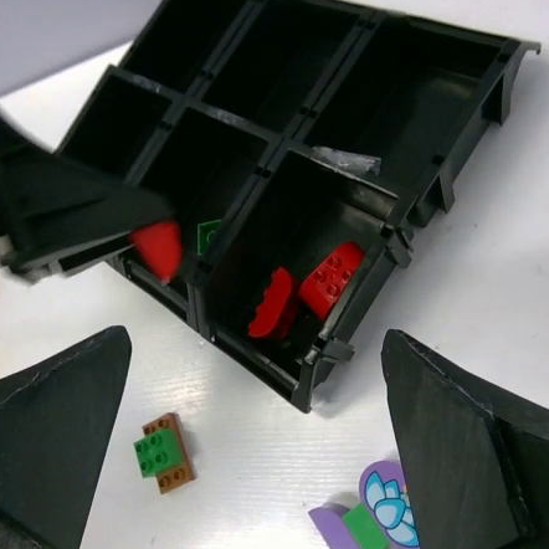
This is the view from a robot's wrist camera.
required jaw opening for the green brick at (157, 450)	0.04 m
